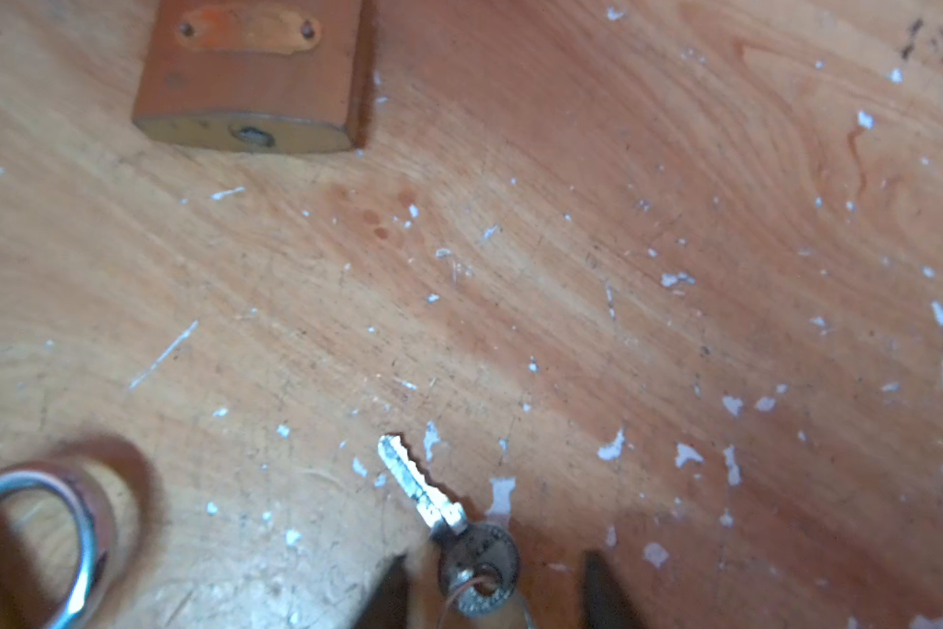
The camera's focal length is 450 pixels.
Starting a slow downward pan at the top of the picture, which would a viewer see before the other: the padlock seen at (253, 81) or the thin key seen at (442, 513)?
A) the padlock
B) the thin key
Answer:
A
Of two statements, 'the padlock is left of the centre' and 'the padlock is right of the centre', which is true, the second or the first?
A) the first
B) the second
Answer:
A
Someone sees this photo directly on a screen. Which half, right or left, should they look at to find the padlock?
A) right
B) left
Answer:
B
